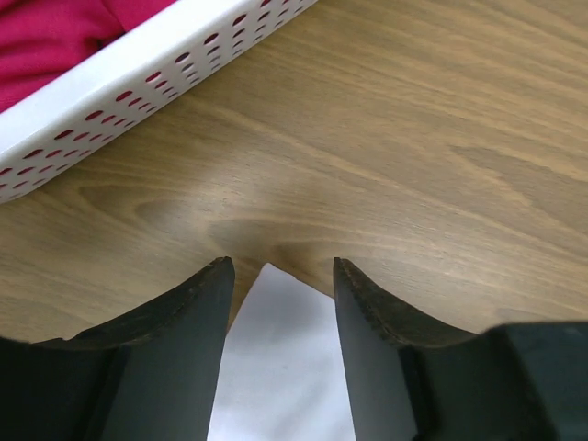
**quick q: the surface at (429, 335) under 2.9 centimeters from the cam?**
No.

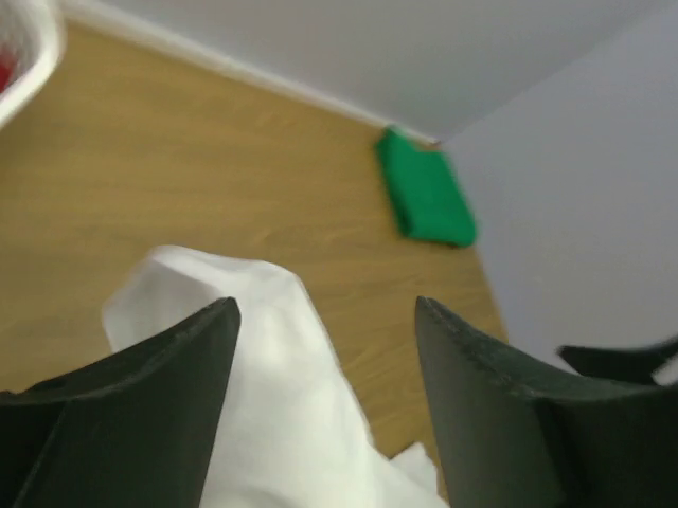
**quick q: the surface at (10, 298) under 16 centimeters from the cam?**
No.

